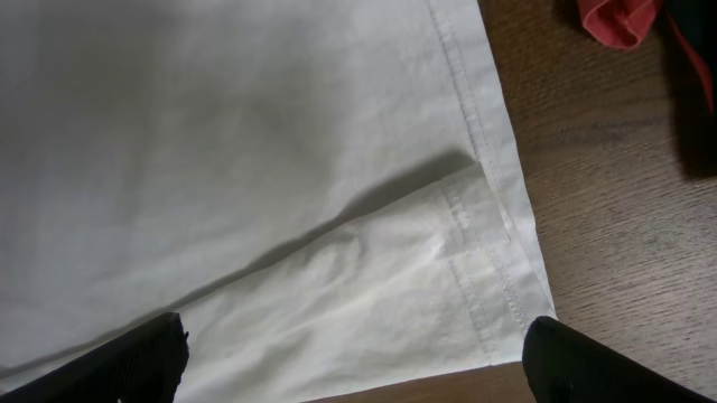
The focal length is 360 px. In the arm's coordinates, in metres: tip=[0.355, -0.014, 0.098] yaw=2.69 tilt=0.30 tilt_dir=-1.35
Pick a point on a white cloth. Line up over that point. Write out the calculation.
White cloth: at (217, 122)
Spot straight below the gripper: (393, 224)
Offset right in the picture ≈ -0.104 m
Offset up in the picture ≈ 0.055 m
Picture right, in the arm's axes = (cos(yaw), sin(yaw)) = (cos(2.69), sin(2.69)) = (-0.900, 0.436)
Picture up, in the arm's axes = (-sin(yaw), cos(yaw)) = (-0.436, -0.900)
Move = offset right × picture right + offset up × picture up = -0.104 × (-0.900, 0.436) + 0.055 × (-0.436, -0.900) = (0.070, -0.095) m
Target = tip + move = (0.355, -0.014) + (0.070, -0.095) = (0.425, -0.109) m
Length of the move = √(0.070² + (-0.095)²) = 0.118 m
Lined up before moving (within 0.02 m)? 0.118 ≥ 0.02, so no
